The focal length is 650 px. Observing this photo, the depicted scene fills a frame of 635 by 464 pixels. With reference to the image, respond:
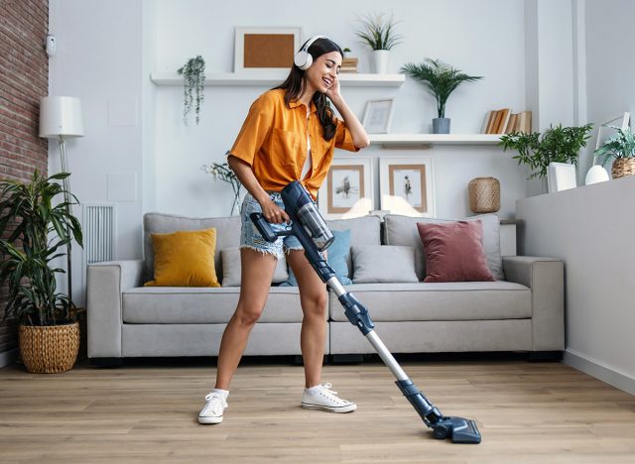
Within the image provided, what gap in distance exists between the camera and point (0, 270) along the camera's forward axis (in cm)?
336

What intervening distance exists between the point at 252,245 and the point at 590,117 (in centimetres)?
290

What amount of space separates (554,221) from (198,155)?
2.39 meters

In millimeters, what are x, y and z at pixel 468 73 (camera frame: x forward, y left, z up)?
(4664, -1088, 1138)

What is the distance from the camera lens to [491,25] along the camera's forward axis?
4680 millimetres

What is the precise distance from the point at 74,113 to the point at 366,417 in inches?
107

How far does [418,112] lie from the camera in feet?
15.2

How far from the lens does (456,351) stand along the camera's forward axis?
11.5ft

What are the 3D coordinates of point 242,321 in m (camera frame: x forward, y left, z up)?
(2.38, 0.27, -0.33)

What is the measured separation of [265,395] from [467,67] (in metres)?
2.96

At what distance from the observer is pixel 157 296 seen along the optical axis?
135 inches

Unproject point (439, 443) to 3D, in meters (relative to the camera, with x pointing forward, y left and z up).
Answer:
(2.07, -0.39, -0.68)

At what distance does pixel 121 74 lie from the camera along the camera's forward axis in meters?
4.24

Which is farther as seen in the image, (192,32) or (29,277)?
(192,32)

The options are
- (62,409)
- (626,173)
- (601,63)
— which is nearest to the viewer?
(62,409)

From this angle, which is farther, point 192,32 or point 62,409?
point 192,32

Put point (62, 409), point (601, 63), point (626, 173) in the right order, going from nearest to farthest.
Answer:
point (62, 409), point (626, 173), point (601, 63)

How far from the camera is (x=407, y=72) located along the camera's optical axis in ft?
15.1

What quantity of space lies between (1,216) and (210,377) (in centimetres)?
150

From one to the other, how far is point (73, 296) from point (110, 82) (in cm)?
141

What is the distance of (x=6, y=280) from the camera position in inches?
144

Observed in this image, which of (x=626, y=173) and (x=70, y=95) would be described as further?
(x=70, y=95)

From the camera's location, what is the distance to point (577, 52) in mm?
4379
